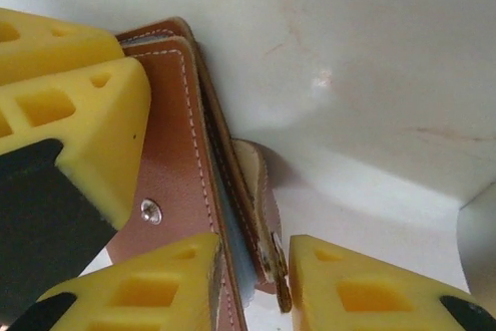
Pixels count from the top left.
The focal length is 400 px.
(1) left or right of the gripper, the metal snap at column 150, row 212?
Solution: Hmm, left.
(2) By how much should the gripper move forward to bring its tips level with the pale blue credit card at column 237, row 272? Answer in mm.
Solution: Approximately 19 mm.
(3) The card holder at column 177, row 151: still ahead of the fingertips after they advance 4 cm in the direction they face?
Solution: no
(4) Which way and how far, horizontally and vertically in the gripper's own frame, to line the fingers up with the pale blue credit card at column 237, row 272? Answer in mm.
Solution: You'd move 6 mm to the left and 29 mm down.
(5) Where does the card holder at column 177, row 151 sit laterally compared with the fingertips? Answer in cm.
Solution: Around 2.3 cm to the left.
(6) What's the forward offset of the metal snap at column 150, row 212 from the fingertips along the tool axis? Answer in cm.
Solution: About 3.1 cm along the axis.
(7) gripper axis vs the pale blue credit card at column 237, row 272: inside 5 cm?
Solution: yes
